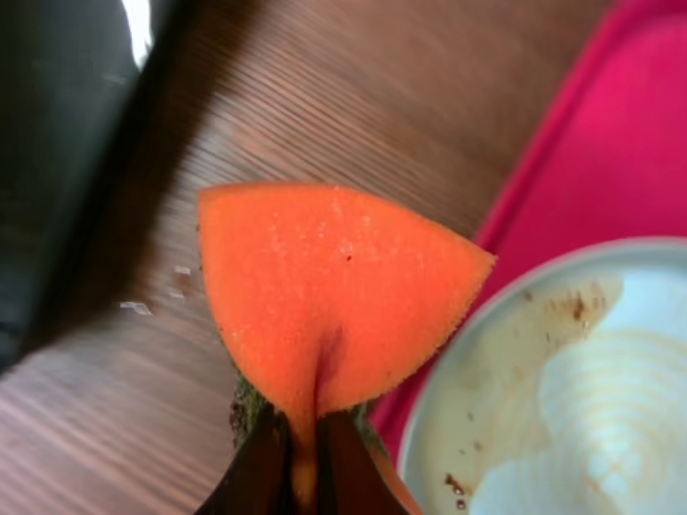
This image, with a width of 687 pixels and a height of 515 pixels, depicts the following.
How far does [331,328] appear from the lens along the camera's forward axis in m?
0.089

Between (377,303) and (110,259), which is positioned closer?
(377,303)

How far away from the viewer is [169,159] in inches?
7.28

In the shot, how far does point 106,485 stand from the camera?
0.188 meters

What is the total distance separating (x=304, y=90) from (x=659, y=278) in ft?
0.536

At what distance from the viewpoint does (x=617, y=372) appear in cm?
19.8

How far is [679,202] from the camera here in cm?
19.8

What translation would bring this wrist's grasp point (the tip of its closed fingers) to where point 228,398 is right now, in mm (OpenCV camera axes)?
(-40, 25, 95)

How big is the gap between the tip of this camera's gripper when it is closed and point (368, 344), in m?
0.022

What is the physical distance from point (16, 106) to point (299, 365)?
0.175m

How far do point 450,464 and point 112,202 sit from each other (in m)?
0.175

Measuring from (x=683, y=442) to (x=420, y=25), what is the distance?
0.203 meters

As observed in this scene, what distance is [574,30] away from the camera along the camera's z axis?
0.639 ft

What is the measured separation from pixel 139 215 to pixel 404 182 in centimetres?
10.9

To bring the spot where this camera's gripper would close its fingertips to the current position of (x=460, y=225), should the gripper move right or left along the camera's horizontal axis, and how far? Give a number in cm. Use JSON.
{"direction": "right", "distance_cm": 5.6}

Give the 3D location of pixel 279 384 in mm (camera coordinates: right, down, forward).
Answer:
(-12, 23, 83)

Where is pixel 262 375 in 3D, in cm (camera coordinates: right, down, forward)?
(-1.5, 2.2, 8.4)

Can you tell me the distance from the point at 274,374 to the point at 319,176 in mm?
118

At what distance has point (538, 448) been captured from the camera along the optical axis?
0.647 ft

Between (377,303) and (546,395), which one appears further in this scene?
(546,395)

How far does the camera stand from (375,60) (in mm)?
190

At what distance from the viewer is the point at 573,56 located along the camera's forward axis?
7.68 inches

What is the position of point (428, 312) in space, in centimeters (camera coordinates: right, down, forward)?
(1.7, 1.1, 9.7)

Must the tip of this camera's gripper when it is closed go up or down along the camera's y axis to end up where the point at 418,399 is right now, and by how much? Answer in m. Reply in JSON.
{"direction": "down", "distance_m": 0.024}

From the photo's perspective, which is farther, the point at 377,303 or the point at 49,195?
the point at 49,195
